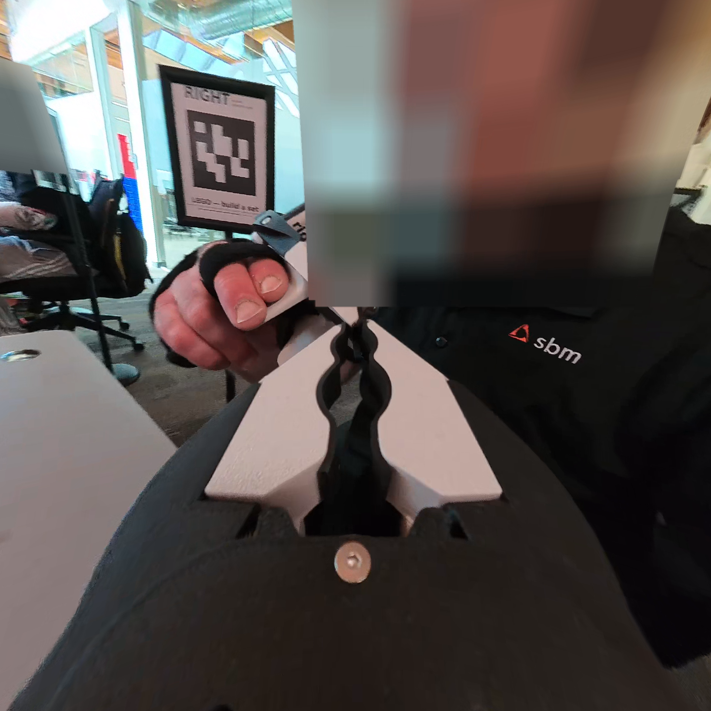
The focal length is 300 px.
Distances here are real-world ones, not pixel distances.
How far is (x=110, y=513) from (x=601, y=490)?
0.395m

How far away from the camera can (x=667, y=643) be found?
0.307 metres

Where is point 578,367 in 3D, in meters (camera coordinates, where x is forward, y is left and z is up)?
(0.253, -0.189, -0.010)

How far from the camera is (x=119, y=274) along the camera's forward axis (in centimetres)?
165.5

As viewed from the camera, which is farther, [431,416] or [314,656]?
[431,416]

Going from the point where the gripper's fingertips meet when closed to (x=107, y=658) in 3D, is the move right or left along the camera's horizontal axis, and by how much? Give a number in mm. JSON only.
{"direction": "left", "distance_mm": 33}

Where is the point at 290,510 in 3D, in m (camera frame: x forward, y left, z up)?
(0.068, 0.015, -0.035)

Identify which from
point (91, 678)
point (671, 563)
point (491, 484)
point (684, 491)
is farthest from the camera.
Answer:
point (671, 563)

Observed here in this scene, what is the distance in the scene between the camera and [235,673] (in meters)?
0.039

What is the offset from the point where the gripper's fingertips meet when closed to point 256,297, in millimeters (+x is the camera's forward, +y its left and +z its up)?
(4, 52, 15)

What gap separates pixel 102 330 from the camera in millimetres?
1496

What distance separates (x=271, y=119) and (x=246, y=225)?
0.790ft

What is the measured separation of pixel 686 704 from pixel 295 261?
0.170 meters

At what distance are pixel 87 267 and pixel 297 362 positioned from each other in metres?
1.805

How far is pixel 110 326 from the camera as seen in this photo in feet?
6.951

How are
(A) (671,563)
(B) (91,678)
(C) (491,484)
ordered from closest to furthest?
(B) (91,678)
(C) (491,484)
(A) (671,563)

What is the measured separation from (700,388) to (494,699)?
0.924 feet

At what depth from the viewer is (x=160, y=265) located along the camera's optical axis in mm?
3808

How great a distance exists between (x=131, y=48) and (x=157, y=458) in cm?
444.0

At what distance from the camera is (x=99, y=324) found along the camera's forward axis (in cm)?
148.4

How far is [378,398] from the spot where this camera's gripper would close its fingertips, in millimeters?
53

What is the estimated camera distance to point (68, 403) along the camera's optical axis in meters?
0.326

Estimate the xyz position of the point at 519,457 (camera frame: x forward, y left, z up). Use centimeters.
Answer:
(7.1, -3.9, -2.4)

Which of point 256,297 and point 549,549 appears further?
point 256,297

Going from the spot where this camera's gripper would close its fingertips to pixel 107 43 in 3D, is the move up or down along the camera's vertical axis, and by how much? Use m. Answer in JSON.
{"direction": "up", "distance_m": 3.678}

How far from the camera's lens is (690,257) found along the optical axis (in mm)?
239

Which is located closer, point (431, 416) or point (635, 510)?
point (431, 416)
